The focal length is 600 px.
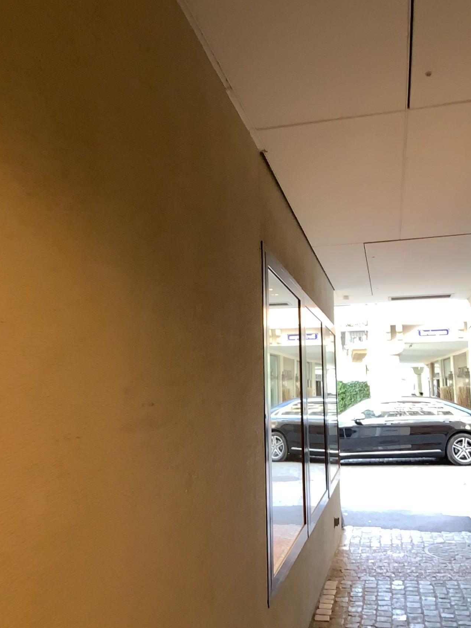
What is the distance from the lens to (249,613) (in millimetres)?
2242

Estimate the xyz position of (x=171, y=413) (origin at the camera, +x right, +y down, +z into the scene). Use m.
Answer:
(-0.17, 0.26, 1.57)

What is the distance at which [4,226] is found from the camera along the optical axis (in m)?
0.93

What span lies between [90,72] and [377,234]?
11.0 feet

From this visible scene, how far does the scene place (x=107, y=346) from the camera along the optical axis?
1.24 metres

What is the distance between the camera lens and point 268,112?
7.87 feet

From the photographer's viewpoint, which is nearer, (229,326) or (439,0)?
(439,0)

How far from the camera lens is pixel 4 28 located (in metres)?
0.95

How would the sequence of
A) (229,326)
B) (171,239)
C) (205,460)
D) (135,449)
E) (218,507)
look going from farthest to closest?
(229,326), (218,507), (205,460), (171,239), (135,449)

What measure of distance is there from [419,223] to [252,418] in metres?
2.21

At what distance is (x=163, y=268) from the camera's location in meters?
1.57

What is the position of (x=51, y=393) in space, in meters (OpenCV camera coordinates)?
(-0.31, 0.14, 1.03)

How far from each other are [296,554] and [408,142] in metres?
2.33

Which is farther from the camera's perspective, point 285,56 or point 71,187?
point 285,56

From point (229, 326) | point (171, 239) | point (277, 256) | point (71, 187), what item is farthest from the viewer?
point (277, 256)

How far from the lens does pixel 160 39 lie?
5.30ft

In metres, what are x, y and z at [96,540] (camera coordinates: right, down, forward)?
(-0.27, 0.43, 1.15)

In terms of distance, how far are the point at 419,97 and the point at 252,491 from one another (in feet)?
5.41

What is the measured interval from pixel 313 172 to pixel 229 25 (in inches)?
51.0

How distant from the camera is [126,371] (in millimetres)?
1325

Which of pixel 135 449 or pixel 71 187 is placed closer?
pixel 71 187

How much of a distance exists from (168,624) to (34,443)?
77cm

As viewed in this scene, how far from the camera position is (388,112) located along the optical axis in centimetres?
239
